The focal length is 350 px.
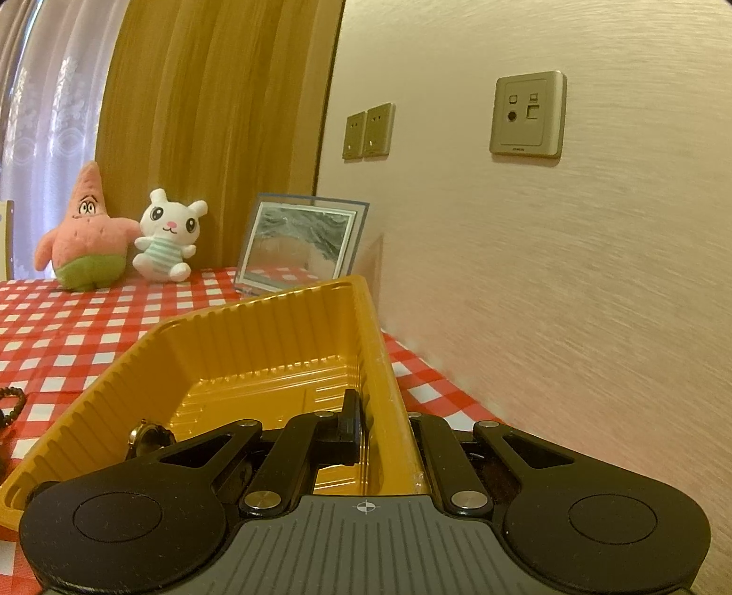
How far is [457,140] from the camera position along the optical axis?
0.36m

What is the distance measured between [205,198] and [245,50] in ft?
1.13

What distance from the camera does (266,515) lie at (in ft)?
0.17

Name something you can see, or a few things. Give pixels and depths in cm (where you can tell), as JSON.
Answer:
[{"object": "pink starfish plush", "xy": [86, 238], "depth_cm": 46.6}, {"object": "dark beaded bracelet", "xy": [9, 403]}, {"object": "red-and-white checked tablecloth", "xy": [84, 337], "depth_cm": 35.0}, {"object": "round gold-rimmed watch", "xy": [148, 438]}, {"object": "cream textured wall", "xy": [578, 271], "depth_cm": 24.2}, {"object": "striped shirt", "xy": [164, 254], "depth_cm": 56.5}]

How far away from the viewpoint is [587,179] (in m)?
0.23

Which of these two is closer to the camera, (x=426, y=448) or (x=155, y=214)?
(x=426, y=448)

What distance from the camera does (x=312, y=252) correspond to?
51.4 centimetres

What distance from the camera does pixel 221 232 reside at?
0.70 metres

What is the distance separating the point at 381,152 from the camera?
0.51 metres

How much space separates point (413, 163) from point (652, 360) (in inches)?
14.47

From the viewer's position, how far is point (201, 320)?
26.9cm

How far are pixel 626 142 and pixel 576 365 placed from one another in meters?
0.18

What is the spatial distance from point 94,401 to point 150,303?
1.239 ft

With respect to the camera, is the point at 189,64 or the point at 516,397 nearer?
the point at 516,397

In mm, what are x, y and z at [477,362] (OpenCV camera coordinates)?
(116, 67, 347)

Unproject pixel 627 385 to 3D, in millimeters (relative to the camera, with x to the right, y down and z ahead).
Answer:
(191, 62, 198)

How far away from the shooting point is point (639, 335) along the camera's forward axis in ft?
0.63

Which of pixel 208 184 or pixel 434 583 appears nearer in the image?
pixel 434 583
